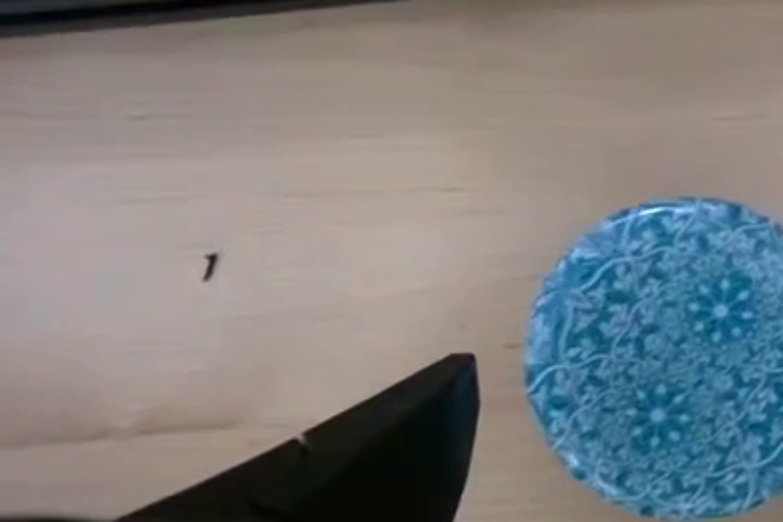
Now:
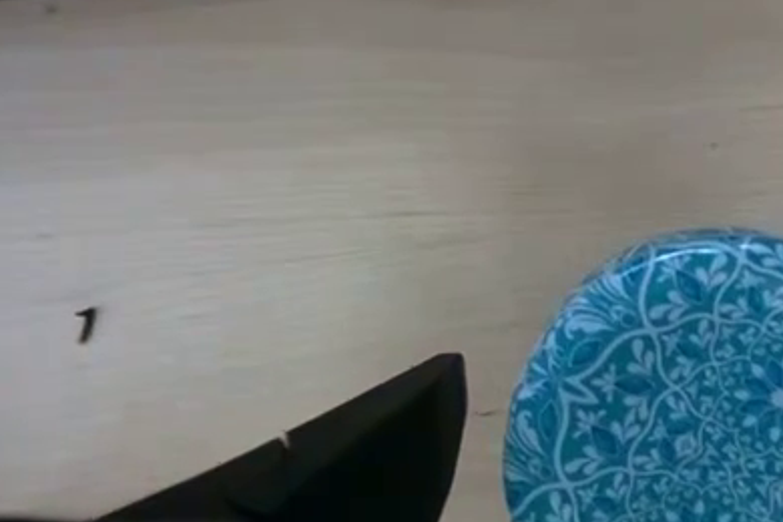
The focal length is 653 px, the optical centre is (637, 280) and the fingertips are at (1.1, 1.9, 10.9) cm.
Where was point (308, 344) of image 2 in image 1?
[377, 286]
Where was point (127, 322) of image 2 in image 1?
[241, 265]
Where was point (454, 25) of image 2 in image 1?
[499, 51]
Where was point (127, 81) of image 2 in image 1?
[250, 85]
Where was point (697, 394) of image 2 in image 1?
[661, 305]
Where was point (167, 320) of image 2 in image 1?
[270, 265]
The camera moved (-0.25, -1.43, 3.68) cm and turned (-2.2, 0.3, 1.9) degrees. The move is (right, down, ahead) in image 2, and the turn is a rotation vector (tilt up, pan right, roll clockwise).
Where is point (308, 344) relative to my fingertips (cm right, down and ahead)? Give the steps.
Same point in image 1: (377, 286)
Lens distortion: small
With the camera's turn undone = (377, 286) rotated by (2.2, -0.3, -1.9) degrees = (373, 270)
Parallax in y = 270 - 344 = -74 px
Pixels from centre = 270 - 280 = -10 px
Depth = (focal length × move down - pixels from centre × move ahead) / parallax = (653 × (-1.43) - (-10) × 3.68) / (-74) = (-933.79 - (-36.8)) / (-74) = -896.99 / (-74) = 12.1 cm
Right of the camera = (x - centre x) × depth / focal length = (308 - 637) × 12.1 / 653 = -6.1 cm
Down from the camera = (y - centre y) × depth / focal length = (344 - 280) × 12.1 / 653 = 1.2 cm
Offset = (right, down, depth) - fingertips = (-6.1, 1.2, 12.1) - (1.1, 1.9, 10.9) = (-7.2, -0.7, 1.2) cm
Between the fingers? no
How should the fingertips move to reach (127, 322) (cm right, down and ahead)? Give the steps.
Same point in image 1: (241, 265)
Lens distortion: small
With the camera's turn undone = (241, 265) rotated by (2.2, -0.3, -1.9) degrees = (235, 253)
Parallax in x = 235 - 127 = 108 px
Pixels from centre = 235 - 637 = -402 px
Depth = (focal length × move right - pixels from centre × move ahead) / parallax = (653 × (-0.25) - (-402) × 3.68) / 108 = (-163.25 - (-1479.36)) / 108 = 1316.11 / 108 = 12.2 cm
Right of the camera ≈ -9.7 cm
Down from the camera ≈ 0.8 cm
Offset = (right, down, depth) - fingertips = (-9.7, 0.8, 12.2) - (1.1, 1.9, 10.9) = (-10.8, -1.1, 1.3) cm
Between the fingers? no
